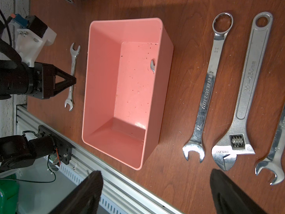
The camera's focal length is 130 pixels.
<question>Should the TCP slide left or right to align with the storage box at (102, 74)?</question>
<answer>Left!</answer>
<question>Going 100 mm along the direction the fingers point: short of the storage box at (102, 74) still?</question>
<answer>yep</answer>
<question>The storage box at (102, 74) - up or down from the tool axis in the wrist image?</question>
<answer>Go up to aim at the storage box at (102, 74).</answer>
